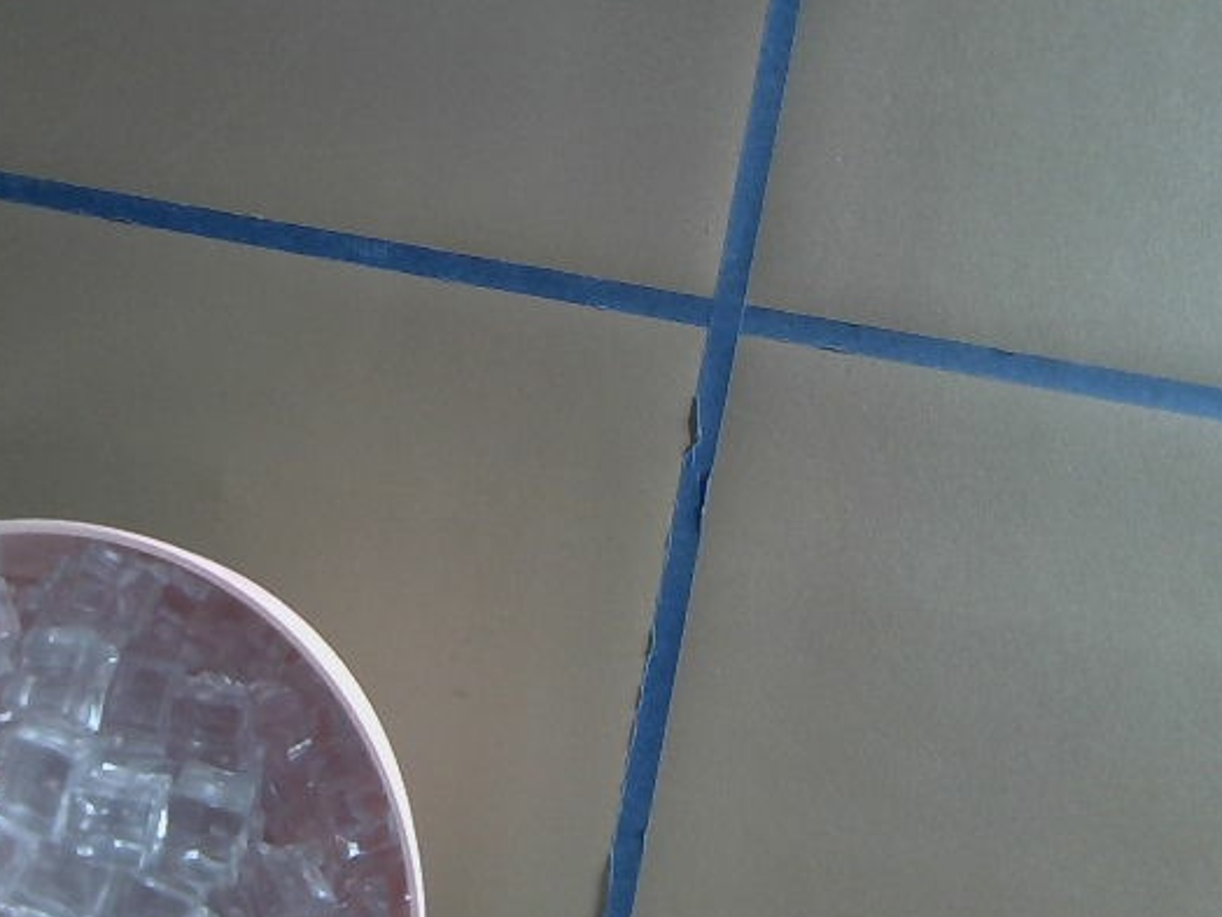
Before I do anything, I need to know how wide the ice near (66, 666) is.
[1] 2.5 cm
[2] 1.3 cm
1

